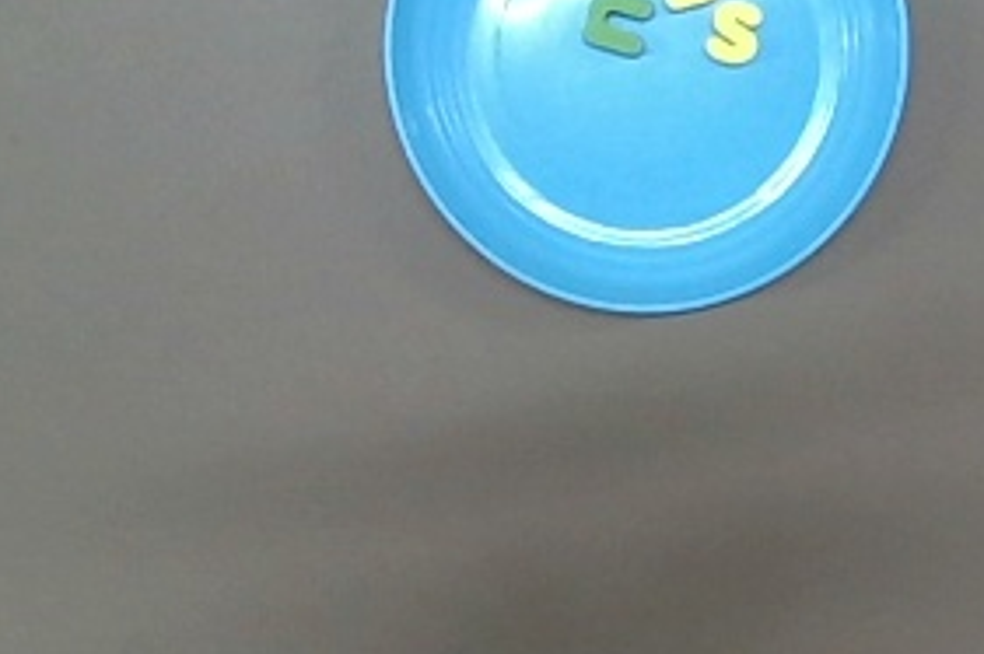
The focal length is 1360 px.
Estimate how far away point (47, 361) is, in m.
0.542
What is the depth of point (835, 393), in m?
0.553
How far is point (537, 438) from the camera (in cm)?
55.2
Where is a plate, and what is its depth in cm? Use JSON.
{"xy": [562, 197], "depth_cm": 53.3}
